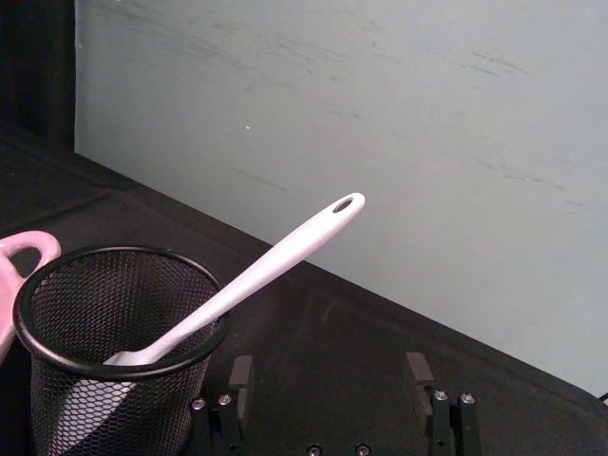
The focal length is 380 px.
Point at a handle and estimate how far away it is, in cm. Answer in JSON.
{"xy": [315, 232], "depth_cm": 16.6}
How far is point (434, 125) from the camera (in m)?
0.637
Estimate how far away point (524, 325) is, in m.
0.716
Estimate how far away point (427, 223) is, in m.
0.701
